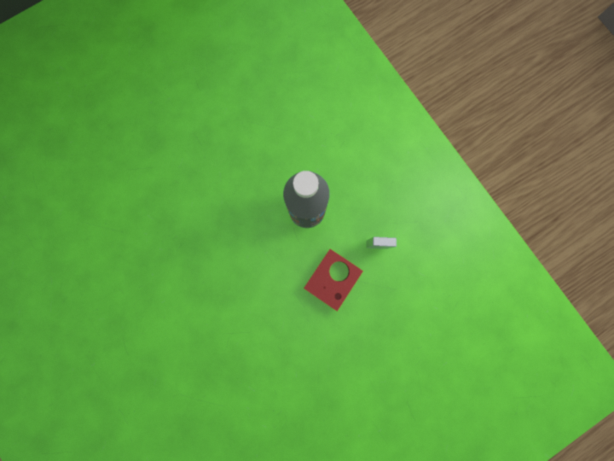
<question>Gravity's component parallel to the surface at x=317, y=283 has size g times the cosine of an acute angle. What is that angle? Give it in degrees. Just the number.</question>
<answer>90</answer>
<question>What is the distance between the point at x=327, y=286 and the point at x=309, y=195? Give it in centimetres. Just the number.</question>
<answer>18.8</answer>
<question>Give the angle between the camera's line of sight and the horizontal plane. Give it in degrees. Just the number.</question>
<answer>83</answer>
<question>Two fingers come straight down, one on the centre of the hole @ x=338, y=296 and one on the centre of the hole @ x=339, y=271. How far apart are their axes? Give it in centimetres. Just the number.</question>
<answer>4.1</answer>
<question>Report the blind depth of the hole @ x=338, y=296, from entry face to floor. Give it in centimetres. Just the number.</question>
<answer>1.3</answer>
